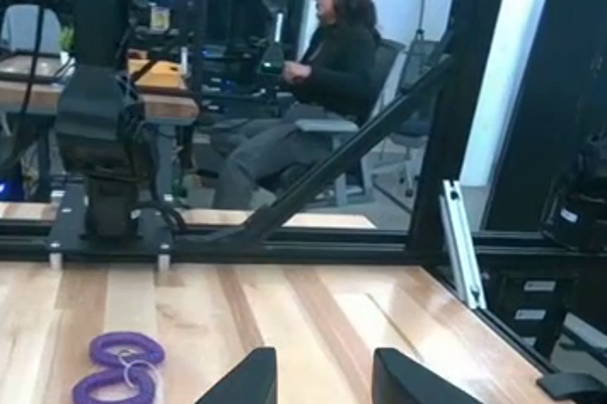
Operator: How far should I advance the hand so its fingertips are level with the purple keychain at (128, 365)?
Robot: 26.9 centimeters
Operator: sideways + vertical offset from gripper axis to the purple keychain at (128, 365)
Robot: 12.3 centimeters to the left, then 14.6 centimeters down
